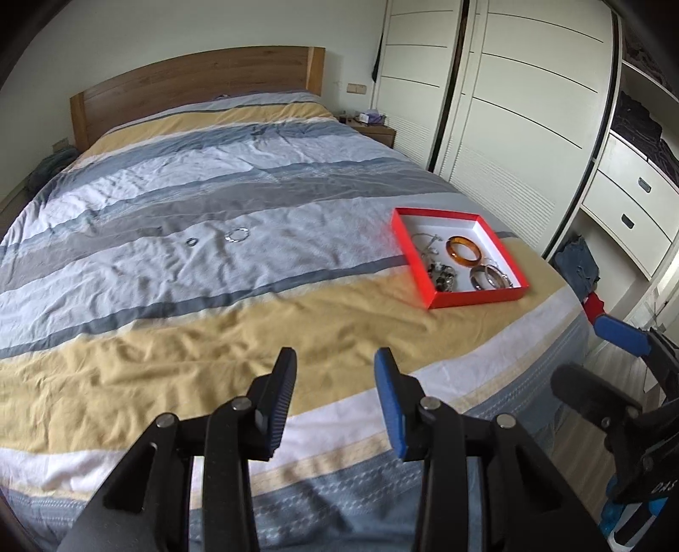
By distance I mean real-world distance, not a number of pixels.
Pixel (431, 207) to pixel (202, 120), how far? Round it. about 49 inches
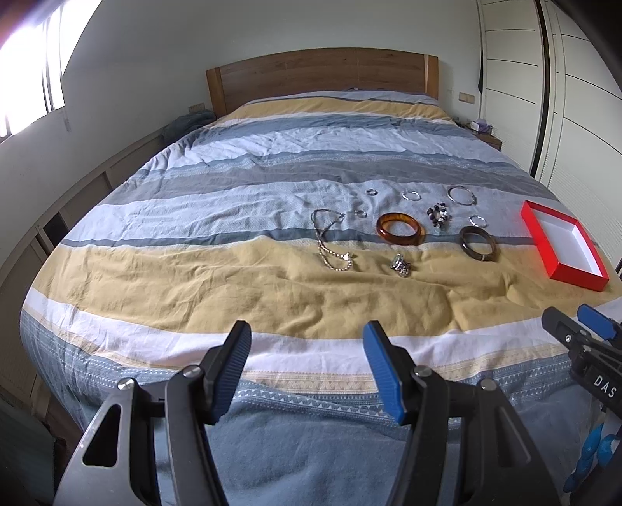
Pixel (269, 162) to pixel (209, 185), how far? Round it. about 7 inches
